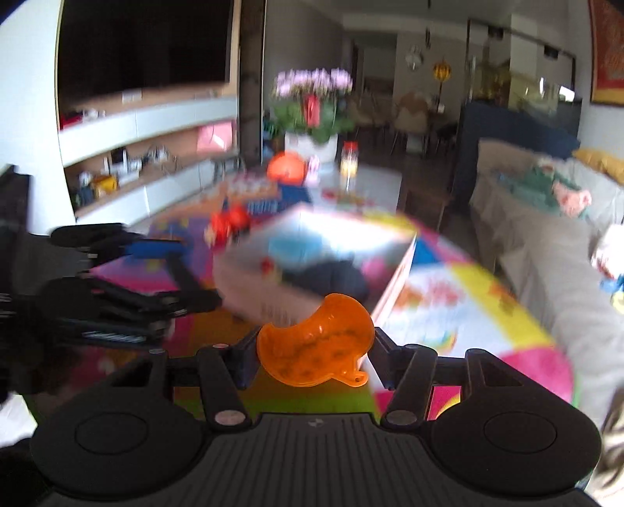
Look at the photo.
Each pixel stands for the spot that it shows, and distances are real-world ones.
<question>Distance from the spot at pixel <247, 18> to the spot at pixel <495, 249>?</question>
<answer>about 2.88 m</answer>
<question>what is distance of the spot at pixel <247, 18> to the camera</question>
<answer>about 2.01 m</answer>
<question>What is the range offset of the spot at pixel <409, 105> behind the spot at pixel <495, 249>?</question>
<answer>about 2.15 m</answer>
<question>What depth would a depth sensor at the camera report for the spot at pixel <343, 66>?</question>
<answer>about 4.51 m</answer>
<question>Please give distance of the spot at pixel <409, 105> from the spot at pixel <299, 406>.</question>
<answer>about 3.92 m</answer>
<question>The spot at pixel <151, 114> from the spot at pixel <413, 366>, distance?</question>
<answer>about 2.21 m</answer>
